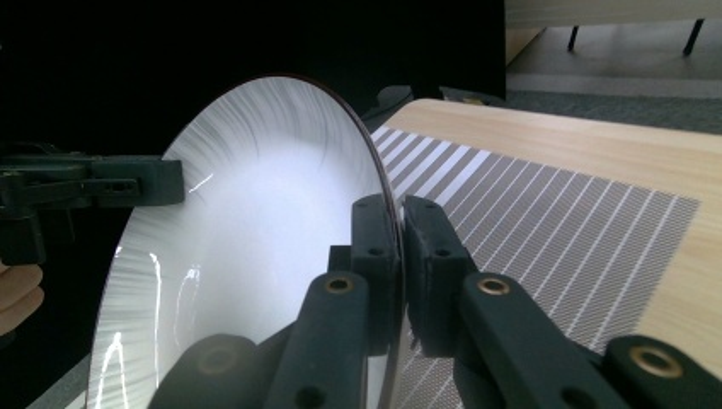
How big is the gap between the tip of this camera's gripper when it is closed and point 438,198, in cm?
22.2

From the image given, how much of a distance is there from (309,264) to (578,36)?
79.65 inches

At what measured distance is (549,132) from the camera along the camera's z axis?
1.103 feet

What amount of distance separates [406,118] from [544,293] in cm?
27.2

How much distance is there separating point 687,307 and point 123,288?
0.978 ft

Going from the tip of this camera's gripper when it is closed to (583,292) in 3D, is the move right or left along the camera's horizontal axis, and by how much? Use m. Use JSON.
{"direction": "right", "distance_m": 0.127}

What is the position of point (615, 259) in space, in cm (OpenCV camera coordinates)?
(16.0, 3.6, 23.0)

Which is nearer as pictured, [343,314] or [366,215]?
[343,314]

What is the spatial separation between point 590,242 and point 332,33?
51.38 inches

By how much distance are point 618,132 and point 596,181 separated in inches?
2.50

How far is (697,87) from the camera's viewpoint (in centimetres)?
122.5

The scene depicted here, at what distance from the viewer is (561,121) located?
0.340 meters

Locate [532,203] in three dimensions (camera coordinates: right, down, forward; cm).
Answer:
(13.3, 0.0, 28.5)

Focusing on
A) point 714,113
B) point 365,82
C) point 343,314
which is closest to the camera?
point 343,314

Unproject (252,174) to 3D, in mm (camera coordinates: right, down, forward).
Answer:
(-54, -14, 186)

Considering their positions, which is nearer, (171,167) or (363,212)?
(363,212)

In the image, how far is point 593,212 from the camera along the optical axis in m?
0.259

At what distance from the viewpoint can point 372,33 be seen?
138.8 cm

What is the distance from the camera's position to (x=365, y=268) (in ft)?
0.248

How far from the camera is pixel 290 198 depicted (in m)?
0.176

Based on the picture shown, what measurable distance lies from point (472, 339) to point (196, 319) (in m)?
0.159

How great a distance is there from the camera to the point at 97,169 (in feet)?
0.591

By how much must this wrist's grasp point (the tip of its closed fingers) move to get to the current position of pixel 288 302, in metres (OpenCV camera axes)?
(-0.041, 0.039, 0.057)

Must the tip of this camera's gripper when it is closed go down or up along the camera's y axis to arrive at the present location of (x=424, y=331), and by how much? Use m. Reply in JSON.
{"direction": "down", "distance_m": 0.021}

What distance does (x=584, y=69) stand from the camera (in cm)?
152.1

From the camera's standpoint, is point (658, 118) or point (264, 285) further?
point (658, 118)

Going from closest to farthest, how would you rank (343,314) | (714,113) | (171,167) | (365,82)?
1. (343,314)
2. (171,167)
3. (714,113)
4. (365,82)
